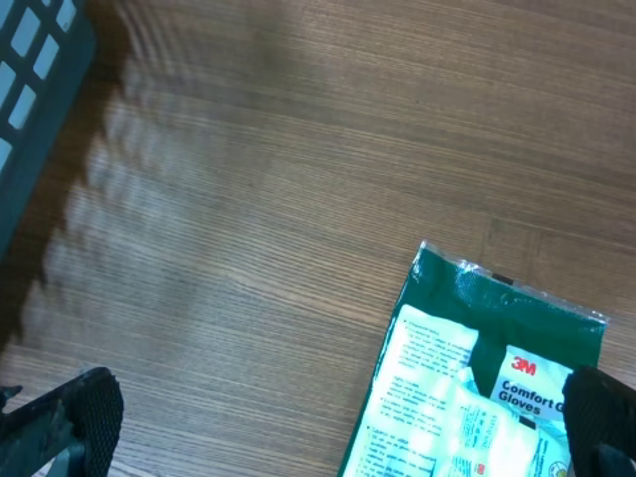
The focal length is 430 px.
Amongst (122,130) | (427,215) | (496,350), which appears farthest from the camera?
(122,130)

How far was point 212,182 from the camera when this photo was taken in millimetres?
313

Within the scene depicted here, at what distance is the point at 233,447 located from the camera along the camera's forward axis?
0.886 feet

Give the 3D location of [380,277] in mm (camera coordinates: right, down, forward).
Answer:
(44, 27, 293)

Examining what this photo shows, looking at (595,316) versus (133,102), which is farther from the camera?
(133,102)

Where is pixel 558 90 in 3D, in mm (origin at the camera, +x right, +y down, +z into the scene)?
(189, -116, 324)

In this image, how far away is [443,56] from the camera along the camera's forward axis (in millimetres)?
333

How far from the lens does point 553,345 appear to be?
27.1cm

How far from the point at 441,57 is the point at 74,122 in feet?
0.93

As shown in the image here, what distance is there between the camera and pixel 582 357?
0.892 feet

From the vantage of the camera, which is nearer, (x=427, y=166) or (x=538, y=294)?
(x=538, y=294)

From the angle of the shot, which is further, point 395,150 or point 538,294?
point 395,150

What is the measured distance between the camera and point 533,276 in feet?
0.95

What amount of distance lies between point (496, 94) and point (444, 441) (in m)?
0.25

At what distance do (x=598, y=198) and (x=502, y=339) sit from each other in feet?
0.44

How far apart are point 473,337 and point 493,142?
0.481 feet

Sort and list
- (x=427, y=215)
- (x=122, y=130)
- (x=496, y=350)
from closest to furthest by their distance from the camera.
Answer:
(x=496, y=350) → (x=427, y=215) → (x=122, y=130)

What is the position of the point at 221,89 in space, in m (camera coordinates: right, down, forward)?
(-0.072, -0.113, 0.331)

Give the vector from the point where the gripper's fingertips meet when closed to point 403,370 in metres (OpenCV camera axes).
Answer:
(0.048, 0.048, 0.170)

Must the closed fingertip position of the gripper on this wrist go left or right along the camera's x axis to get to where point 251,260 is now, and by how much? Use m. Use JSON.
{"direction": "left", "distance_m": 0.050}

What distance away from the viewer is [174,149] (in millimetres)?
320

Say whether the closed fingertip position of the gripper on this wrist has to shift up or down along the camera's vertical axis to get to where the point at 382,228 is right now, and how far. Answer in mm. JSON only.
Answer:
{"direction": "up", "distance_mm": 41}

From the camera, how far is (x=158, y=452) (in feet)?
0.89

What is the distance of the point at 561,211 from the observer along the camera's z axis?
300mm

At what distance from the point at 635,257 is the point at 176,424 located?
0.33m

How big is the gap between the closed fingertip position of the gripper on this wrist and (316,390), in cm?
19.2

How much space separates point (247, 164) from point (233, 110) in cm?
4.5
